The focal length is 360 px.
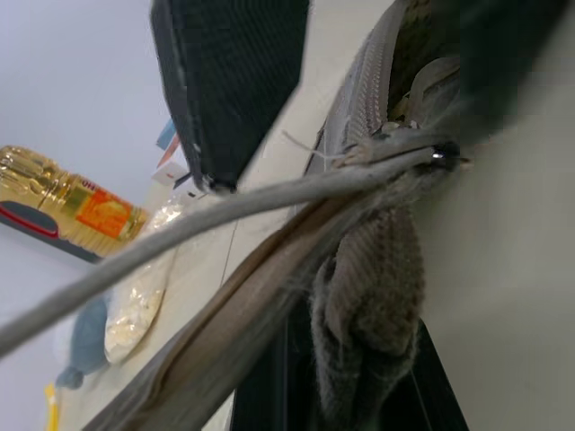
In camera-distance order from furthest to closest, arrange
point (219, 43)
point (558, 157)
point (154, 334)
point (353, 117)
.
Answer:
point (154, 334), point (558, 157), point (353, 117), point (219, 43)

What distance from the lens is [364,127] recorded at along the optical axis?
7.6 cm

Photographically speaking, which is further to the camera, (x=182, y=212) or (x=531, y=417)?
(x=182, y=212)

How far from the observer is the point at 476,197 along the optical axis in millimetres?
141

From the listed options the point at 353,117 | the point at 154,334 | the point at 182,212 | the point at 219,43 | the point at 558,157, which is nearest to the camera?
the point at 219,43

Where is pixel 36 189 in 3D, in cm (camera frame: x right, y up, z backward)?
(-35.2, 4.0, -49.2)

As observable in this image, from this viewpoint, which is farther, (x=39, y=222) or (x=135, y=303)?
(x=39, y=222)

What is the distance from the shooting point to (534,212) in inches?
4.77

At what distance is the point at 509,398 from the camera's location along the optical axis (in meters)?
0.100

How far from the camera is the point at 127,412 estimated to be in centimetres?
6.3

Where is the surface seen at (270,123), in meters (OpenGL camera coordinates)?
(-0.003, 0.018, -0.067)

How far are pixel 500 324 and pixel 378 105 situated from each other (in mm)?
82

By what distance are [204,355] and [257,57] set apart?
2.12 inches

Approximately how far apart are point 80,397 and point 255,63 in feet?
1.556

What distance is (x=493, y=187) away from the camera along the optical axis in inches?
5.39

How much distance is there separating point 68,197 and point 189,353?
1.760 ft

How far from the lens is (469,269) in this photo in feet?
0.423

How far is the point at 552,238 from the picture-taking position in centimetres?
11.2

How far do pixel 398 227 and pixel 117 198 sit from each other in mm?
577

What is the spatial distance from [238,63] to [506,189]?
118 mm

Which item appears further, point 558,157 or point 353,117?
point 558,157

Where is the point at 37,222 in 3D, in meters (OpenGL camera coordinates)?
(-0.366, -0.006, -0.514)

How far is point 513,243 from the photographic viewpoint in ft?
0.398
